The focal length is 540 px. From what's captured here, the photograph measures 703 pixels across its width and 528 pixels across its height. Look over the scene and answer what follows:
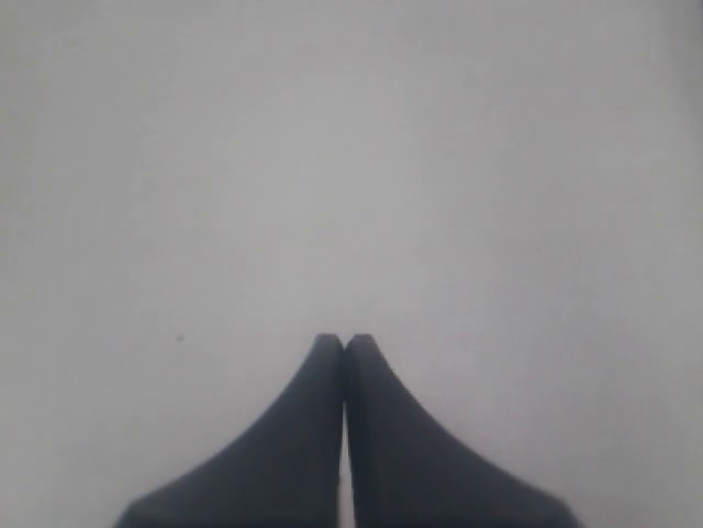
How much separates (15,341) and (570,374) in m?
0.301

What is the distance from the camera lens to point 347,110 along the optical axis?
33.7cm

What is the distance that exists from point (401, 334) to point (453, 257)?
4.8 cm

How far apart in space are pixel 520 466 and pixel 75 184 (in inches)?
12.62

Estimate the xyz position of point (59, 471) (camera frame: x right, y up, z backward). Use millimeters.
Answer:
(-144, -115, -271)

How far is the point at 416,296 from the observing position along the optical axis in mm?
273

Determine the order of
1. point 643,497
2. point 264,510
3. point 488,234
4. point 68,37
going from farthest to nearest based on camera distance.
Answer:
point 68,37, point 488,234, point 643,497, point 264,510

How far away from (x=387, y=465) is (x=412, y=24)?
13.19 inches

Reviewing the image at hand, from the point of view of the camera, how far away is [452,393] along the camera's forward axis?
0.816 ft

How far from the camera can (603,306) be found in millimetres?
248

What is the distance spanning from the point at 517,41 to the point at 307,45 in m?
0.138

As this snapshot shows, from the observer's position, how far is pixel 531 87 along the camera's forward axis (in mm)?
310

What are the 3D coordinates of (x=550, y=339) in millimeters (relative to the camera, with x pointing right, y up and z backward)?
(92, -45, -248)

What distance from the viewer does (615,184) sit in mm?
272

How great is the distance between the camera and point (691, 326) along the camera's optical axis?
23.5cm

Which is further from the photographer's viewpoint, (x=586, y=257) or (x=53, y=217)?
(x=53, y=217)

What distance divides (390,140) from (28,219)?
0.247 m

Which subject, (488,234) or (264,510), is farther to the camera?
(488,234)

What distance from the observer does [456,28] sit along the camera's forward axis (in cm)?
34.4

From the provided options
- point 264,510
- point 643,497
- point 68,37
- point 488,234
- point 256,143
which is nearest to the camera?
point 264,510

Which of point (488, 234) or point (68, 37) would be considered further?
point (68, 37)

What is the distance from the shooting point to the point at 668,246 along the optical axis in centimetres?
25.2

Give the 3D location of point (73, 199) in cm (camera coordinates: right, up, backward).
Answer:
(-18.4, 2.6, -36.2)
